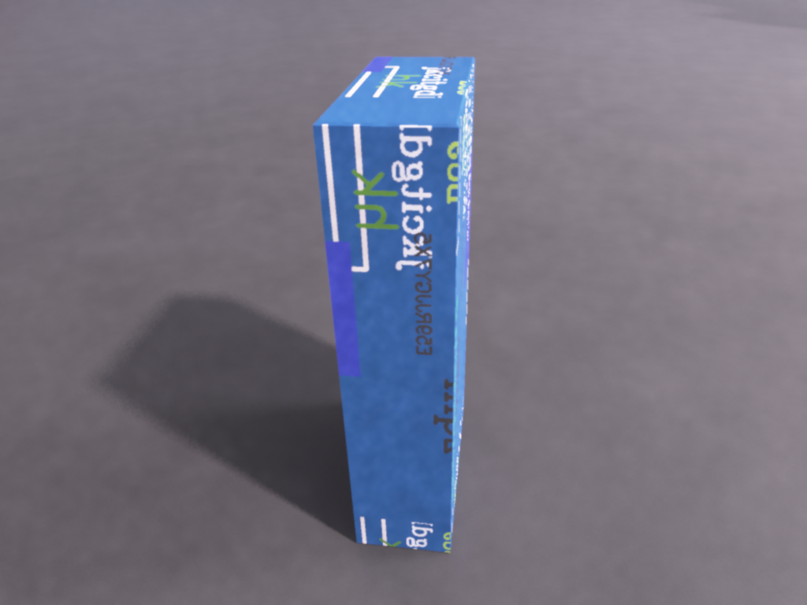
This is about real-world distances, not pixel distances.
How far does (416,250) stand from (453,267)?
0.039 ft

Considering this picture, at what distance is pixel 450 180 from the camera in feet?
0.55

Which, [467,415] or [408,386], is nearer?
[408,386]

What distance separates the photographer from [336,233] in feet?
0.59

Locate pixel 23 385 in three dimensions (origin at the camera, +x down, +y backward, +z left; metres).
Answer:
(0.048, -0.354, 0.218)

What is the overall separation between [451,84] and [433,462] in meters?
0.13

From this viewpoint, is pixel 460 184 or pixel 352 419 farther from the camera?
pixel 352 419

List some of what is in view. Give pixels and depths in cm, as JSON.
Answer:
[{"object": "box", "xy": [400, 287], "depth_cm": 18.8}]

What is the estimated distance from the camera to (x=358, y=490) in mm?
240

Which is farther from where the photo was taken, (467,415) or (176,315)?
(176,315)

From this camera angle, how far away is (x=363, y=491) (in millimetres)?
240

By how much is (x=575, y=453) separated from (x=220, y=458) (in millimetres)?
173

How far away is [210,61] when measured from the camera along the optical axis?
116.8 cm

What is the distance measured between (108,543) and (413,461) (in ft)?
0.46

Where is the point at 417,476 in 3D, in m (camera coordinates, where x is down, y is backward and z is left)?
(0.066, -0.231, -0.005)

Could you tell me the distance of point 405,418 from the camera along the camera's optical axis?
216 mm

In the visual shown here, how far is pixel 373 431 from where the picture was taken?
22.2cm

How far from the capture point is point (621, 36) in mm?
1278
